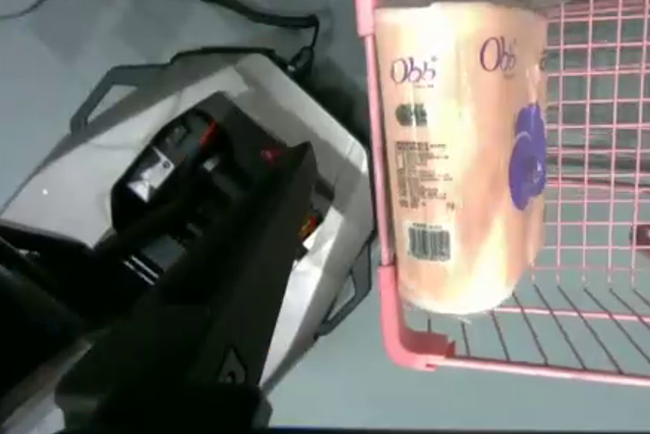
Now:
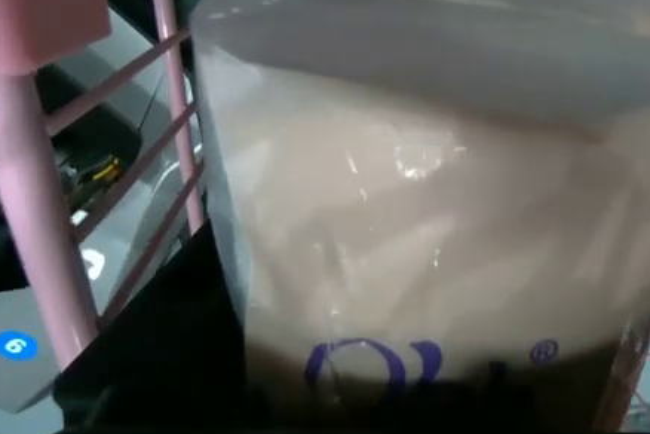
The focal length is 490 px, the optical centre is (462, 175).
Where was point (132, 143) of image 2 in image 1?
[331, 197]
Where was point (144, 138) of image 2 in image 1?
[338, 193]
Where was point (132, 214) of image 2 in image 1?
[327, 248]
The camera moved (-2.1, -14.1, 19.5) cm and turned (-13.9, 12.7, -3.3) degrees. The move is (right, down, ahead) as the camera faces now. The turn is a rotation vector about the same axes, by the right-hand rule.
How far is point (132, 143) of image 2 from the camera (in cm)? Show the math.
Same point in image 1: (331, 197)
Lens distortion: small
With the camera's turn undone = (331, 197) rotated by (13.9, -12.7, 3.3) degrees = (203, 61)
Disparity in y = 61 - 143 = -82 px
Pixels from centre = 61 - 175 = -114 px
Depth = (focal length · move down - pixels from centre · move ahead) / disparity = (490 · (-14.1) - (-114) · 19.5) / (-82) = (-6909 - (-2223)) / (-82) = -4686 / (-82) = 57.1 cm
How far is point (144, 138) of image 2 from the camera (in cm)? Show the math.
Same point in image 1: (338, 193)
Lens distortion: small
With the camera's turn undone = (338, 193) rotated by (13.9, -12.7, 3.3) degrees = (211, 57)
Disparity in y = 57 - 138 = -81 px
Pixels from centre = 57 - 175 = -118 px
Depth = (focal length · move down - pixels from centre · move ahead) / disparity = (490 · (-14.1) - (-118) · 19.5) / (-81) = (-6909 - (-2301)) / (-81) = -4608 / (-81) = 56.9 cm
